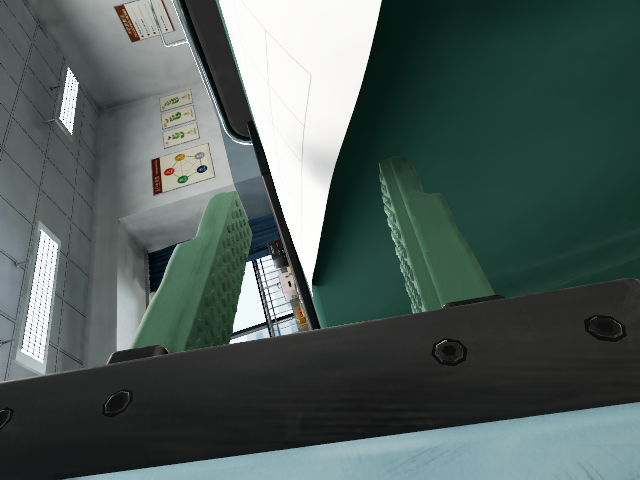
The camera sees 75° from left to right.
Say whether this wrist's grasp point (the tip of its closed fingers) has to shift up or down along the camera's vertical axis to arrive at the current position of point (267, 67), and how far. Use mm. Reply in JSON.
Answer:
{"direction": "up", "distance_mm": 43}

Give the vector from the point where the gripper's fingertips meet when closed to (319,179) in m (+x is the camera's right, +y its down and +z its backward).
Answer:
(0.003, -0.008, -0.006)

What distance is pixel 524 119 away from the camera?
265 millimetres

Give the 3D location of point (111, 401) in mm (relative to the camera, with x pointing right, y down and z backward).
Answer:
(-32, 25, -64)

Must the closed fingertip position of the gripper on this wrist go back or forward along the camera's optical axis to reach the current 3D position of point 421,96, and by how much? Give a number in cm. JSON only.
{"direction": "forward", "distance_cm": 7.3}

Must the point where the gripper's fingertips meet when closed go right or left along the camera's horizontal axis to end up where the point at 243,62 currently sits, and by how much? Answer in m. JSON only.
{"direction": "left", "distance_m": 0.028}

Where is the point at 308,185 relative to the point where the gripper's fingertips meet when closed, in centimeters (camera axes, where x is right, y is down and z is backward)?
(-0.2, -0.8, -2.2)

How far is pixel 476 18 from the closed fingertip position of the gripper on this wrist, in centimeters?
12.5

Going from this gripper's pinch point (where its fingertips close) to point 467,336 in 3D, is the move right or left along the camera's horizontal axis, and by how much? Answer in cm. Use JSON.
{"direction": "right", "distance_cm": 2.4}

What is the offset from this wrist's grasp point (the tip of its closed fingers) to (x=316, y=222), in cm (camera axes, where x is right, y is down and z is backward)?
(0.1, 0.7, -4.4)

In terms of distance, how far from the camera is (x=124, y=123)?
23.566ft

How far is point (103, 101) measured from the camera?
7.44 meters

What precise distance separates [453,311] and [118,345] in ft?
17.25

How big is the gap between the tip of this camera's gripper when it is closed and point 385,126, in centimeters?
10.5

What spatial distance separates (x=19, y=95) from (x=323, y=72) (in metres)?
6.30

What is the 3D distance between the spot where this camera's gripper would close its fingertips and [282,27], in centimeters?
5.7

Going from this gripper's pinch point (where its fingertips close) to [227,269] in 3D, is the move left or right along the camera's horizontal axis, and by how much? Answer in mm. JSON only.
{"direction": "left", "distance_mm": 25}

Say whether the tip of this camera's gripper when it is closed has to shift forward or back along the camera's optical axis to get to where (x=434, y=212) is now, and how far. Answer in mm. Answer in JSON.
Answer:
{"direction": "back", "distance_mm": 43}

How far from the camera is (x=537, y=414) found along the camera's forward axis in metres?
0.05

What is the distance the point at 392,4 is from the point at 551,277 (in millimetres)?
398
